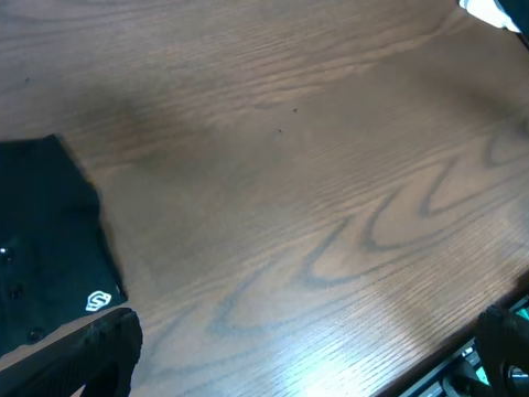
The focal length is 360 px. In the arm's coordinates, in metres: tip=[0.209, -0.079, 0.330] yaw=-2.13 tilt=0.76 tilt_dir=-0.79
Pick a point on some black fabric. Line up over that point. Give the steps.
Black fabric: at (34, 264)
Going straight down, the gripper lands at: (244, 307)
Offset right in the image ~ -0.204 m
Offset up in the image ~ 0.038 m
Image right, in the arm's axes = (cos(yaw), sin(yaw)) = (cos(-2.13), sin(-2.13)) = (-0.531, -0.848)
Image up, in the arm's axes = (-sin(yaw), cos(yaw)) = (0.848, -0.531)
Move = offset right * image right + offset up * image up = -0.204 * (-0.531, -0.848) + 0.038 * (0.848, -0.531) = (0.141, 0.153) m
Goal = tip + move = (0.209, -0.079) + (0.141, 0.153) = (0.350, 0.074) m
Length of the move = sqrt(0.141**2 + 0.153**2) = 0.208 m
Lined up before the move (within 0.02 m)? 0.208 >= 0.02, so no
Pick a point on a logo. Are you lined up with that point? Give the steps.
Logo: at (100, 298)
Going straight down, the gripper lands at: (244, 307)
Offset right in the image ~ -0.145 m
Offset up in the image ~ 0.007 m
Image right, in the arm's axes = (cos(yaw), sin(yaw)) = (cos(-2.13), sin(-2.13)) = (-0.531, -0.848)
Image up, in the arm's axes = (-sin(yaw), cos(yaw)) = (0.848, -0.531)
Move = offset right * image right + offset up * image up = -0.145 * (-0.531, -0.848) + 0.007 * (0.848, -0.531) = (0.083, 0.119) m
Goal = tip + move = (0.209, -0.079) + (0.083, 0.119) = (0.292, 0.040) m
Length of the move = sqrt(0.083**2 + 0.119**2) = 0.145 m
Lined up (within 0.02 m)? 0.145 >= 0.02, so no
